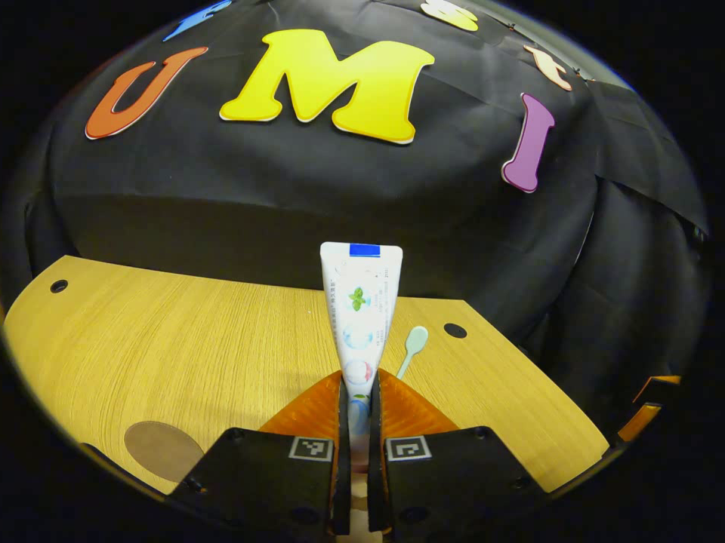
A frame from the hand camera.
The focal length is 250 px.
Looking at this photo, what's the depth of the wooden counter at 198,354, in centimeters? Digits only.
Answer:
25.3
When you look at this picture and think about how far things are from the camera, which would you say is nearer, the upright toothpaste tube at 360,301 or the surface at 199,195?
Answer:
upright toothpaste tube at 360,301
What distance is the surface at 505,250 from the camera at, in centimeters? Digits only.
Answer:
58.1
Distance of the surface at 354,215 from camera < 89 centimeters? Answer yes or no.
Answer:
Yes.
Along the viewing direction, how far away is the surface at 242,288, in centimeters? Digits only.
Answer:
44.3
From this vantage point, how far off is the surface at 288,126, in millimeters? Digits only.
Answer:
338
